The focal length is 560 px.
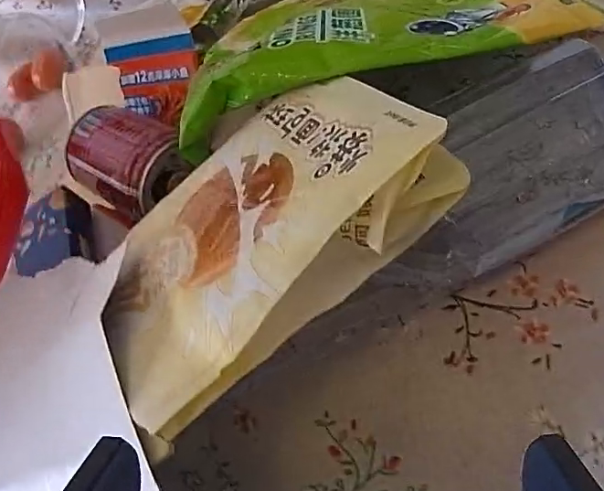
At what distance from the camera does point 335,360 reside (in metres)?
0.213

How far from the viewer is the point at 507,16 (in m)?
0.200

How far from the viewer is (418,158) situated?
144 millimetres

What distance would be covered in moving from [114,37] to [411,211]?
0.797 feet

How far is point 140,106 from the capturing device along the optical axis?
327 millimetres

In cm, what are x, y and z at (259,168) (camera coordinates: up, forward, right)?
(2.5, 17.9, -1.3)

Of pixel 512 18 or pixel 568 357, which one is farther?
pixel 512 18

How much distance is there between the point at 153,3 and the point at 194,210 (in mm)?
365

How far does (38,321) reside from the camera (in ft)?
0.678

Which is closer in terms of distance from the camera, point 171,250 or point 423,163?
point 423,163

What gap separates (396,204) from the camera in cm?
14.6

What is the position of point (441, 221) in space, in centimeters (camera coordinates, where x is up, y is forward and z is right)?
(0.8, 18.0, 4.5)

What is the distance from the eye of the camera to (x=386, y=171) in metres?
0.145

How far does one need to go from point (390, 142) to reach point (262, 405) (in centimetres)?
12.0

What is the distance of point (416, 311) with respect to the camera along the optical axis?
8.23 inches

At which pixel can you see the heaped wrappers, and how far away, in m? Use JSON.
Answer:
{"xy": [320, 189], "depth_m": 0.156}

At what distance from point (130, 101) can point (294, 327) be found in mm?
234
